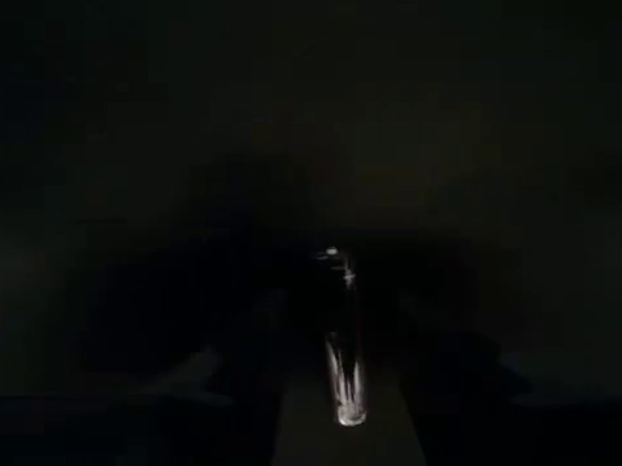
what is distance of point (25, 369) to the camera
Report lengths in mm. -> Around 99 mm.
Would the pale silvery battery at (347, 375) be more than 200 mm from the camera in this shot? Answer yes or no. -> No.
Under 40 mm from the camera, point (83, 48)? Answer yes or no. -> No.
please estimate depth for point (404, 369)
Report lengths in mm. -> Around 94 mm.
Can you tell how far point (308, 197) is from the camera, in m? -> Around 0.103 m.
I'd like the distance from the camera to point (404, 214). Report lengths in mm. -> Around 107 mm.
